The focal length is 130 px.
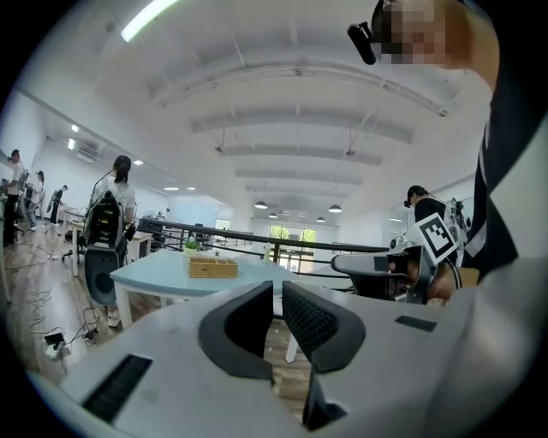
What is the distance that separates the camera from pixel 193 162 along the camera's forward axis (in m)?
3.247

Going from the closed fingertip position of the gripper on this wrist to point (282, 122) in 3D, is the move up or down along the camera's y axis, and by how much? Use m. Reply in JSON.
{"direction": "up", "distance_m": 2.221}

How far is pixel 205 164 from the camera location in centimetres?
380.4

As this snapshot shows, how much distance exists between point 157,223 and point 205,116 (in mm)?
2737

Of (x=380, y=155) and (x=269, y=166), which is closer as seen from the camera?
(x=380, y=155)

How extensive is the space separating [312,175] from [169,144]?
488.4 centimetres

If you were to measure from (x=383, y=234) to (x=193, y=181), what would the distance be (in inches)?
248.98

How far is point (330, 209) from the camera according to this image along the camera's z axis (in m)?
4.876

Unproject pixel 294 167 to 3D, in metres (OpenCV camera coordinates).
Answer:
(0.740, -1.955, 4.779)

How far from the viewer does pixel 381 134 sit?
2354 mm

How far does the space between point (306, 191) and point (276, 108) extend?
402.8 centimetres

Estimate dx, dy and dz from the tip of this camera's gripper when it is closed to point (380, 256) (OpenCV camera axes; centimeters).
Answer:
(12.5, -0.4, 2.5)

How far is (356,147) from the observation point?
124.55 inches

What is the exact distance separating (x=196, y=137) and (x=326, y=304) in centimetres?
454.4

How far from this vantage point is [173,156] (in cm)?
253.1

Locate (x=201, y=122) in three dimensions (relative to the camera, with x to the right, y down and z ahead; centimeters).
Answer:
(-190.2, -244.7, 261.7)

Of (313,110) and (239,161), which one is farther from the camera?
(239,161)

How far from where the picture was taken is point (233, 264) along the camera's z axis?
79.7 centimetres

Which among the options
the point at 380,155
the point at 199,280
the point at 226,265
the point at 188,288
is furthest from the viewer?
the point at 380,155

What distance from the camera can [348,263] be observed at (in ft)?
0.517

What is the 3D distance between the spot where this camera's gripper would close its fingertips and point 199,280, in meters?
0.740

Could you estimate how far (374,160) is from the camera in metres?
3.450

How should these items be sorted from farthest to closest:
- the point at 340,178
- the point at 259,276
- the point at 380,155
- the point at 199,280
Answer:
the point at 340,178
the point at 380,155
the point at 259,276
the point at 199,280

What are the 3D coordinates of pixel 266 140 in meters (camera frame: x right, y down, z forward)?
(-0.275, -2.345, 3.590)

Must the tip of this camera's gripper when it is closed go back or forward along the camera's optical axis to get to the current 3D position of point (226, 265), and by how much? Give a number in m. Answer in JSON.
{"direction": "forward", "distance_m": 0.651}

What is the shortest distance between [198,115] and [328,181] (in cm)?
488.5

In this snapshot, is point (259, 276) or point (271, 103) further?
point (271, 103)
